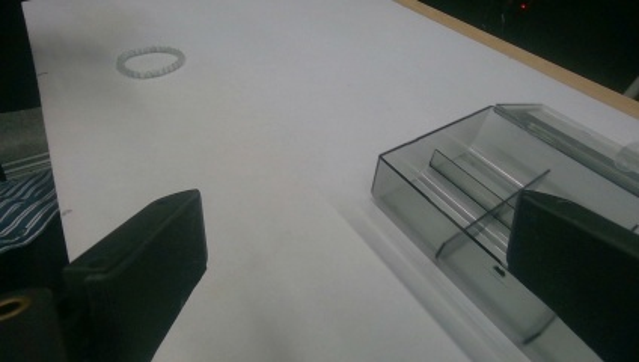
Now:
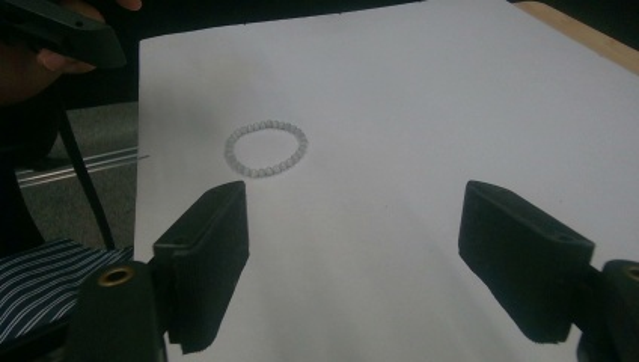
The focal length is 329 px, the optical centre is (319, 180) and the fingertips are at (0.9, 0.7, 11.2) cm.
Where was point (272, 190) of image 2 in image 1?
[159, 86]
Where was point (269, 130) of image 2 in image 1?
[153, 53]
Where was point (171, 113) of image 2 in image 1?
[62, 49]
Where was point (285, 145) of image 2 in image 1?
[167, 60]
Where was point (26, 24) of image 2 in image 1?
out of view
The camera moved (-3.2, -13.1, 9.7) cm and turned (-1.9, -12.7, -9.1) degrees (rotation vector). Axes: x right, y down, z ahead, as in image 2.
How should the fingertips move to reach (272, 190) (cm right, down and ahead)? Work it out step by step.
In image 1: (159, 86)
Lens distortion: small
Corrected for the turn = (159, 86) rotated by (1.9, 12.7, 9.1) degrees = (256, 64)
Shift in y = 64 - 190 = -126 px
Pixels from centre = 64 - 180 = -116 px
Depth = (focal length * move down - pixels from centre * move ahead) / shift = (329 * (-13.1) - (-116) * 9.7) / (-126) = (-4309.9 - (-1125.2)) / (-126) = -3184.7 / (-126) = 25.3 cm
Right of the camera = (x - centre x) * depth / focal length = (272 - 319) * 25.3 / 329 = -3.6 cm
Down from the camera = (y - centre y) * depth / focal length = (190 - 180) * 25.3 / 329 = 0.8 cm
From the fingertips = (right, down, depth) - fingertips = (-3.6, 0.8, 25.3) - (0.9, 0.7, 11.2) = (-4.5, 0.1, 14.1) cm
Between the fingers? no
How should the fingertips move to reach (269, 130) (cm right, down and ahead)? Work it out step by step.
In image 1: (153, 53)
Lens distortion: small
Corrected for the turn = (153, 53) rotated by (1.9, 12.7, 9.1) degrees = (256, 33)
Shift in y = 33 - 130 = -97 px
Pixels from centre = 33 - 180 = -147 px
Depth = (focal length * move down - pixels from centre * move ahead) / shift = (329 * (-13.1) - (-147) * 9.7) / (-97) = (-4309.9 - (-1425.9)) / (-97) = -2884 / (-97) = 29.7 cm
Right of the camera = (x - centre x) * depth / focal length = (269 - 319) * 29.7 / 329 = -4.5 cm
Down from the camera = (y - centre y) * depth / focal length = (130 - 180) * 29.7 / 329 = -4.5 cm
From the fingertips = (right, down, depth) - fingertips = (-4.5, -4.5, 29.7) - (0.9, 0.7, 11.2) = (-5.4, -5.2, 18.5) cm
Between the fingers? no
